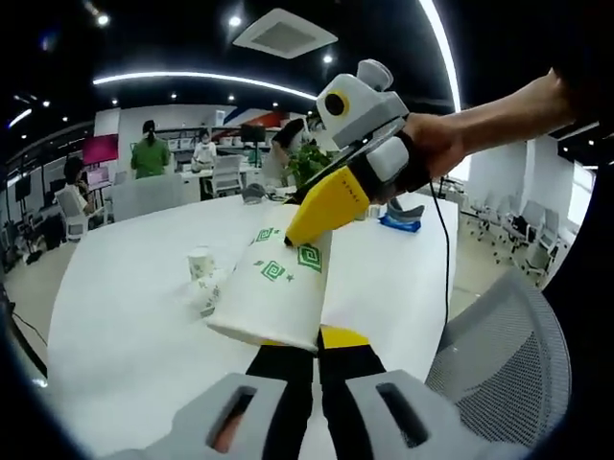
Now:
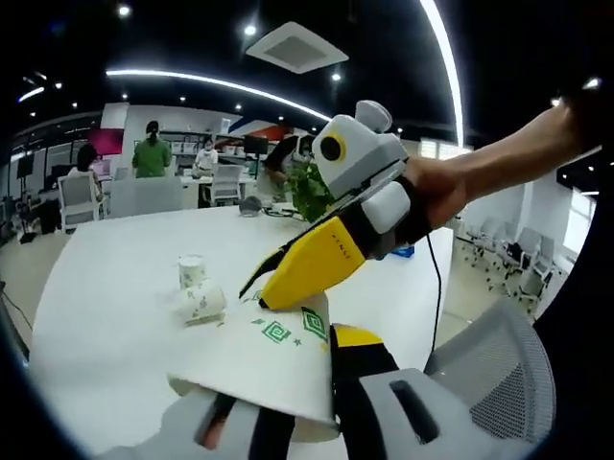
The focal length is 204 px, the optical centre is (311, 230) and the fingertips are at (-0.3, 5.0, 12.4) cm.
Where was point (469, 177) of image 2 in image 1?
[466, 133]
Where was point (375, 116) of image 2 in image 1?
[376, 75]
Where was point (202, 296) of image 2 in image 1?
[214, 285]
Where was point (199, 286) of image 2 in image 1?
[210, 275]
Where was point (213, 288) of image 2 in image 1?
[224, 277]
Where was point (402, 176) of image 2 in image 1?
[402, 132]
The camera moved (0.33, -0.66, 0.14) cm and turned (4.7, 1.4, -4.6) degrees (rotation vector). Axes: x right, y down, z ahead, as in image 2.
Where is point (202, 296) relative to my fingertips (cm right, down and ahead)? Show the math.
Match in image 1: (214, 285)
Lens distortion: too large to triangulate
Depth ≈ 29.1 cm
Right of the camera ≈ -18.2 cm
Down from the camera ≈ 11.1 cm
From the fingertips = (right, down, depth) - fingertips = (-18.2, 11.1, 29.1) - (-0.3, 5.0, 12.4) = (-17.9, 6.1, 16.7) cm
Between the fingers? no
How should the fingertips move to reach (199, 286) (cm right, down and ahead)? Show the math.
Match in image 1: (210, 275)
Lens distortion: too large to triangulate
Depth ≈ 30.3 cm
Right of the camera ≈ -19.5 cm
Down from the camera ≈ 9.7 cm
From the fingertips = (right, down, depth) - fingertips = (-19.5, 9.7, 30.3) - (-0.3, 5.0, 12.4) = (-19.2, 4.7, 17.9) cm
Between the fingers? no
